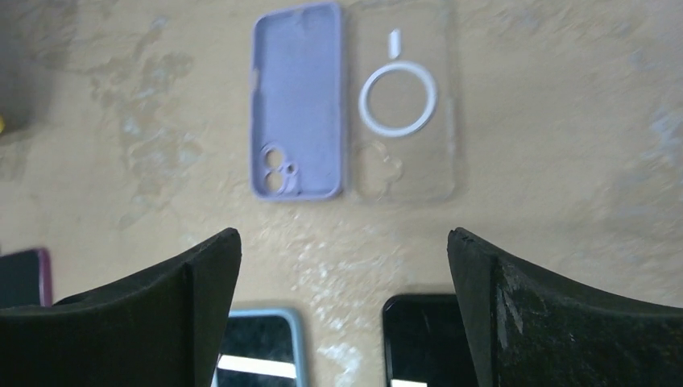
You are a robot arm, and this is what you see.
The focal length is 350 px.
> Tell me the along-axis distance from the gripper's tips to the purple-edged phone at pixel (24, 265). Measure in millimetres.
84
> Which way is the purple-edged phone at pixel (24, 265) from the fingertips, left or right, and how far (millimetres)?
left 325
